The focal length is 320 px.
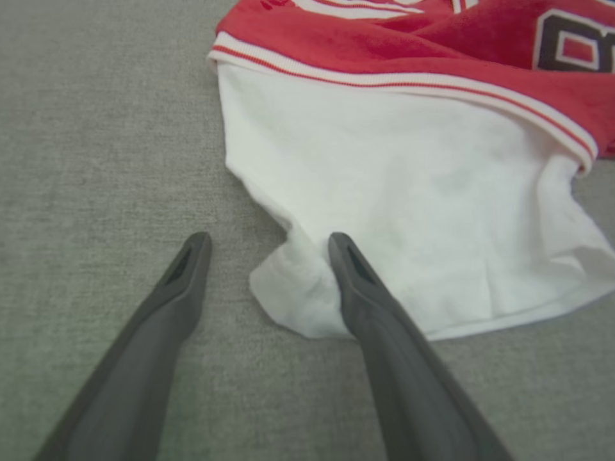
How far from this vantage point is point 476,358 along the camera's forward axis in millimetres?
99

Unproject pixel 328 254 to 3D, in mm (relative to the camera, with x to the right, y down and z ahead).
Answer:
(7, 8, 103)

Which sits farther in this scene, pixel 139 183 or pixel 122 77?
pixel 122 77

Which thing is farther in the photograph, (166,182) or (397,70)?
(397,70)

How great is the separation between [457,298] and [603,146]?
103 millimetres

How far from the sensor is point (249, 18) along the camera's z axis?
141mm

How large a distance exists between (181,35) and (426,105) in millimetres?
130

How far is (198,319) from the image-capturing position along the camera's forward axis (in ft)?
0.27

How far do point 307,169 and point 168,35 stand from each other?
116 mm

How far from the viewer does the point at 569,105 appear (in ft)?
0.42

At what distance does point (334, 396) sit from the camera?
85mm

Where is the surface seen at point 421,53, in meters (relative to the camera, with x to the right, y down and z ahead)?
(0.052, -0.081, 0.145)

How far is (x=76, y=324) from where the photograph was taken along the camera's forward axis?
0.08 m

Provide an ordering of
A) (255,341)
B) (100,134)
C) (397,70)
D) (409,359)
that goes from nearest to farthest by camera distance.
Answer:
(409,359)
(255,341)
(100,134)
(397,70)

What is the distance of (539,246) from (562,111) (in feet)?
0.20

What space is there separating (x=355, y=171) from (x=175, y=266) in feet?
0.23

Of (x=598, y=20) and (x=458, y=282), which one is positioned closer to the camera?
(x=458, y=282)

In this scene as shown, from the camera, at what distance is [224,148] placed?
0.393 ft

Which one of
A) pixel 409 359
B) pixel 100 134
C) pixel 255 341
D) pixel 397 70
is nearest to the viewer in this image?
pixel 409 359

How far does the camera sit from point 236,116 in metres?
0.12

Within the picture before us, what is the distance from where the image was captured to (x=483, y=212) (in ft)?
0.38

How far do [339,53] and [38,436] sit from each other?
17.2 cm

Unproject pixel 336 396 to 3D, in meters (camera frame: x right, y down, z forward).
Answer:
(0.008, 0.044, 0.085)
